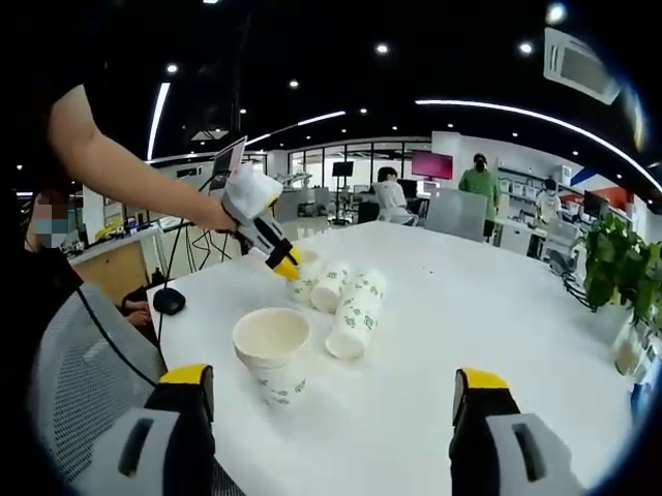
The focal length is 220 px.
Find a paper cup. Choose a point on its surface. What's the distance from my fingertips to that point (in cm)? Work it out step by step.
Where the fingertips would meet: pixel (350, 354), depth ≈ 12.8 cm
Paper cup: pixel (332, 281), depth ≈ 37.7 cm
Forward = object depth - fingertip depth = 37.7 - 12.8 = 24.9 cm
Right of the fingertips ≈ -1.1 cm
Down from the fingertips ≈ -2.8 cm
Total distance = √(forward² + right² + down²) = √(24.9² + (-1.1)² + (-2.8)²) = 25.1 cm
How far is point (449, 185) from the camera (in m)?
3.952
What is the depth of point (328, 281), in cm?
37.7
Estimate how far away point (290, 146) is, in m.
4.957
